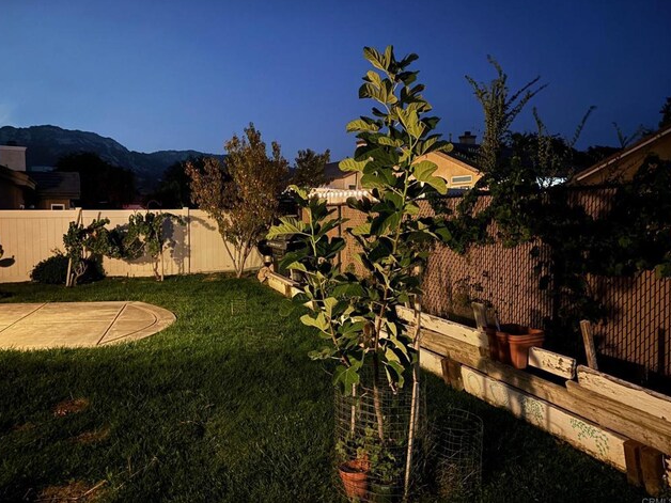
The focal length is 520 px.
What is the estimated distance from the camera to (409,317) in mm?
6334

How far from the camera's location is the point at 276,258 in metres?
12.9

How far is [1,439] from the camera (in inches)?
162

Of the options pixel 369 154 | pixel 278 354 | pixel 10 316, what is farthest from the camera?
pixel 10 316

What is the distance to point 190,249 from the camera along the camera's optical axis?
14671mm

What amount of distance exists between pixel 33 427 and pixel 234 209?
943 centimetres

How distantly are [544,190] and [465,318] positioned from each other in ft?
7.66

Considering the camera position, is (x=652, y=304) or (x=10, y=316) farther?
(x=10, y=316)

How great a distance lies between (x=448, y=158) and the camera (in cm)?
1965

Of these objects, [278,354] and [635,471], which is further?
[278,354]

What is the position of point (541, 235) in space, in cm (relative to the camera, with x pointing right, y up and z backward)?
(217, 17, -554)

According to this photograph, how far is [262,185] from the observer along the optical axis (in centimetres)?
1292

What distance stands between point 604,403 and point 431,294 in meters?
4.39

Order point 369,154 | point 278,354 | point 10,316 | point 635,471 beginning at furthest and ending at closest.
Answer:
point 10,316 → point 278,354 → point 635,471 → point 369,154

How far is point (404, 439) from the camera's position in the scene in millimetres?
3296

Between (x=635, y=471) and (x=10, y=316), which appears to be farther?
(x=10, y=316)

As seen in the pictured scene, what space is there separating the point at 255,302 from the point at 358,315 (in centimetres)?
707

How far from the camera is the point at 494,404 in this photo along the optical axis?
4.85 metres

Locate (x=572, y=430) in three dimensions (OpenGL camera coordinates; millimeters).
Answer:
(1809, -1372, -4023)

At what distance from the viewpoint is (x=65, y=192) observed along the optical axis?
27.6 meters

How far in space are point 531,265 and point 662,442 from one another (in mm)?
2887

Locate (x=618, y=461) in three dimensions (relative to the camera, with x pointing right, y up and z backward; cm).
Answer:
(196, -146, -365)

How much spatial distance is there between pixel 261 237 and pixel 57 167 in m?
43.5
